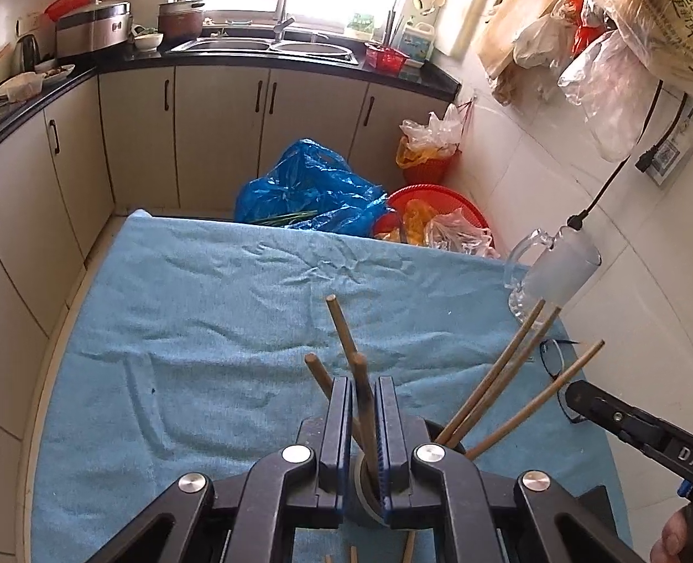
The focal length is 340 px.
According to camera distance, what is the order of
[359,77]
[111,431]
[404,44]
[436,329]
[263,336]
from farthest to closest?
[404,44] → [359,77] → [436,329] → [263,336] → [111,431]

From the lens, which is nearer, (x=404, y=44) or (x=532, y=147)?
(x=532, y=147)

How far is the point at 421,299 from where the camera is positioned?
44.9cm

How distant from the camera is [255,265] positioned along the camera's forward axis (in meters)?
0.421

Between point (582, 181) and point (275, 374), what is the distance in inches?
27.44

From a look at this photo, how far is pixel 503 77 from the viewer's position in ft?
2.430

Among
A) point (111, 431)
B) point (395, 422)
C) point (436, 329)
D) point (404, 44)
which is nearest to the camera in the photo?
point (395, 422)

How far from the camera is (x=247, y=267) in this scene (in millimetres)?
416

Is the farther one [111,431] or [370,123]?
[370,123]

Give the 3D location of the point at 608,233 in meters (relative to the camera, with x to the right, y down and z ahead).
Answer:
(0.504, -0.101, 0.511)

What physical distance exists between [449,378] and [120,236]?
471 millimetres

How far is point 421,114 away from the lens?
1.202m

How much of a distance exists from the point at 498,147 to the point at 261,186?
26.79 inches

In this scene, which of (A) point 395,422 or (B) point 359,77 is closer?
(A) point 395,422

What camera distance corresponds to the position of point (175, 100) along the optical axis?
1.044 m

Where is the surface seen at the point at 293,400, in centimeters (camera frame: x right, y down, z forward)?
(-5.2, 11.5, 31.6)

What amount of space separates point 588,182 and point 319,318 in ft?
2.024

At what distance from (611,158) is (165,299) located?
2.424 ft

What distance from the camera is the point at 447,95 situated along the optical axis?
1143 millimetres

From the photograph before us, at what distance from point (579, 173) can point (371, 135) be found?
859 millimetres

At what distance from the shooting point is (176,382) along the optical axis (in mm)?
295

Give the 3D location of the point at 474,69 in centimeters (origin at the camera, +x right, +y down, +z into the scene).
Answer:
(44.8, -77.8, 99.7)

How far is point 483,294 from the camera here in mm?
488
